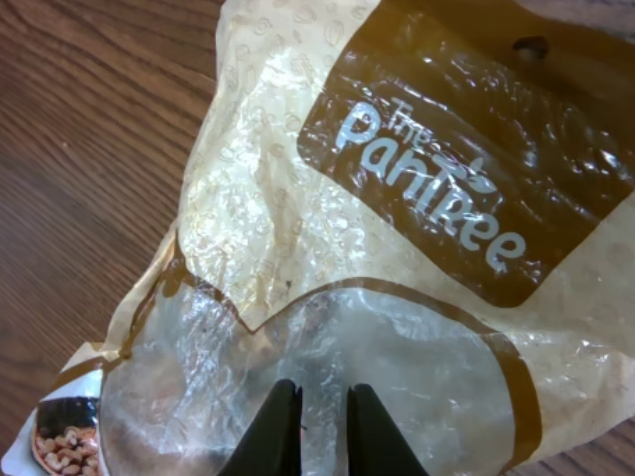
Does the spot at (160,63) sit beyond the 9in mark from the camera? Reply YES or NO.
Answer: NO
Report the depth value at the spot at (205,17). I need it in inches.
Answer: 6.1in
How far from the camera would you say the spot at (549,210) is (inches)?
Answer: 4.1in
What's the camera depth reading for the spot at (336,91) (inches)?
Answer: 4.5in
